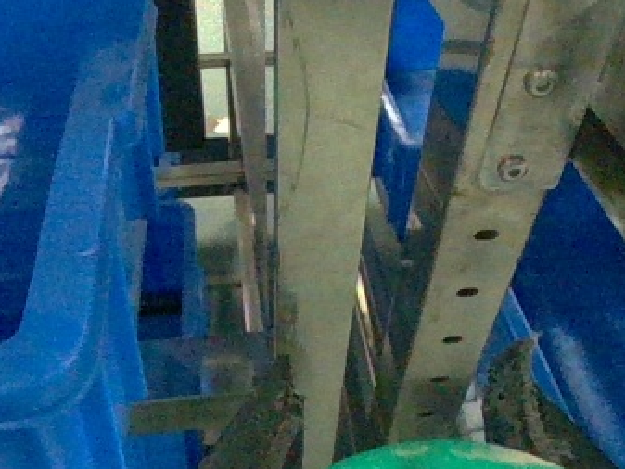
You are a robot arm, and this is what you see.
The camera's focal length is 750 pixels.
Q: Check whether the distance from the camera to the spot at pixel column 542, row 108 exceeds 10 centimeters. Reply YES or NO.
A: YES
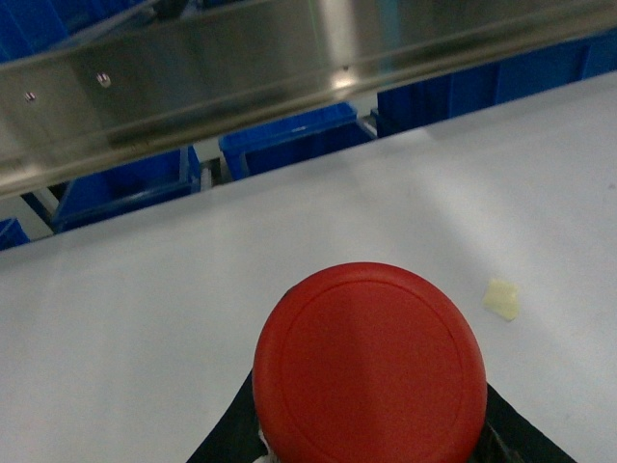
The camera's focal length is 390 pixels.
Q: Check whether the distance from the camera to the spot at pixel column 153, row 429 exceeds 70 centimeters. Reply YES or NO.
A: NO
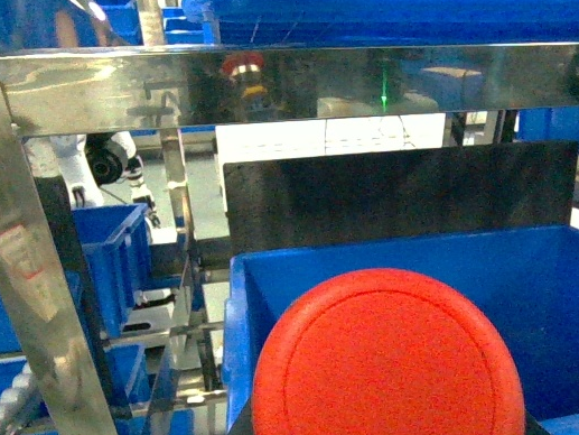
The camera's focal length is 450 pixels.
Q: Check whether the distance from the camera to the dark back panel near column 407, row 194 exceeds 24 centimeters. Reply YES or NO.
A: YES
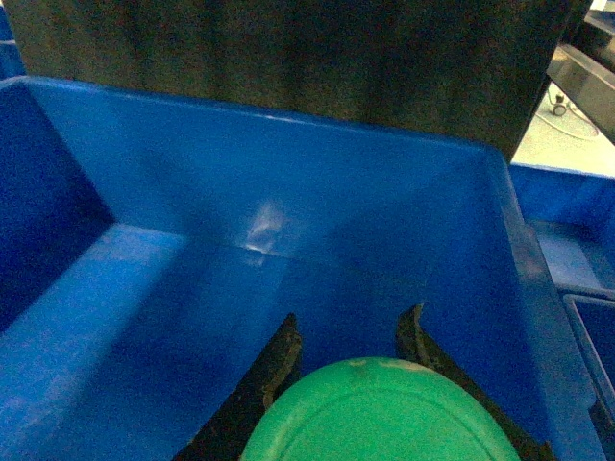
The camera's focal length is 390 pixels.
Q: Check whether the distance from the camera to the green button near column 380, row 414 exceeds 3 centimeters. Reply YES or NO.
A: YES
